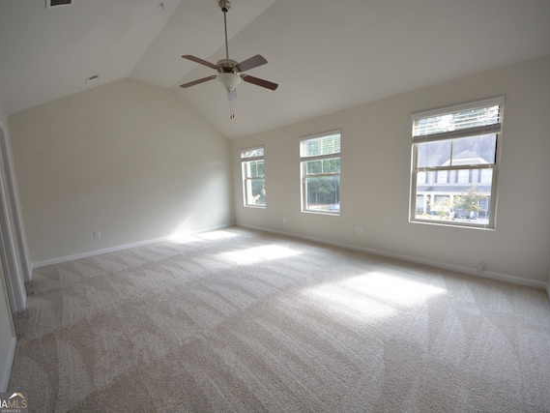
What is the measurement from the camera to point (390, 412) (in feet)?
4.55

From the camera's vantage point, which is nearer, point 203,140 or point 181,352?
point 181,352

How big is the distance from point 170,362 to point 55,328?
137 centimetres

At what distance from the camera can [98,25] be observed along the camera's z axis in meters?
2.32

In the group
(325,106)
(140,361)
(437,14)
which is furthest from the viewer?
(325,106)

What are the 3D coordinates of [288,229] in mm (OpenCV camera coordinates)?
(318, 546, 5550)

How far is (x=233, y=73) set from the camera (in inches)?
95.9

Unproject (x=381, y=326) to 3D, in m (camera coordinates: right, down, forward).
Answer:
(0.98, 1.11, 2.17)

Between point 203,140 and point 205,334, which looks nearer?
point 205,334

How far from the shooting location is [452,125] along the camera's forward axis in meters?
3.10

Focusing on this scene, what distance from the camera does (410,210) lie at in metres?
3.60

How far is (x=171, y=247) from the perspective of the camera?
4875 mm

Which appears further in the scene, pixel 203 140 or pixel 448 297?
pixel 203 140

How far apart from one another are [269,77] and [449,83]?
255 centimetres

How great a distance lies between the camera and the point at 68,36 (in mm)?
2248

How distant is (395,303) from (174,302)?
2.47m

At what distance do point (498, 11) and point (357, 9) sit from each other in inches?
50.4

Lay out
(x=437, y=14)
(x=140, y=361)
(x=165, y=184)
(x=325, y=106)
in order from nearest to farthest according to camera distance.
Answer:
(x=140, y=361)
(x=437, y=14)
(x=325, y=106)
(x=165, y=184)

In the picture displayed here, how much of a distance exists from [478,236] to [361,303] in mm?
1880

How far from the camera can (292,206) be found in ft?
17.5

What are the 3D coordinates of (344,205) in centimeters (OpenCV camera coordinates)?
(131, -2, 443)

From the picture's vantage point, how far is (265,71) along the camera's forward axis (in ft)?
12.2

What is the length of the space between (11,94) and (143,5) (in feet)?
7.12
